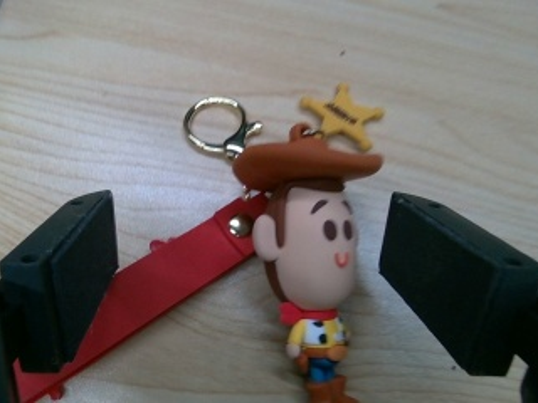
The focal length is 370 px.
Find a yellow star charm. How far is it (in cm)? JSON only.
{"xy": [345, 116], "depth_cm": 13.2}
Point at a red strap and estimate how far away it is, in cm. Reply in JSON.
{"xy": [172, 272], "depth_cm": 10.4}
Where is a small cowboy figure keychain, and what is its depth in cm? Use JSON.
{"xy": [300, 170], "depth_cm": 9.1}
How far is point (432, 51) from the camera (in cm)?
14.6
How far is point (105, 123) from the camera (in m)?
0.135
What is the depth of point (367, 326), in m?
0.105
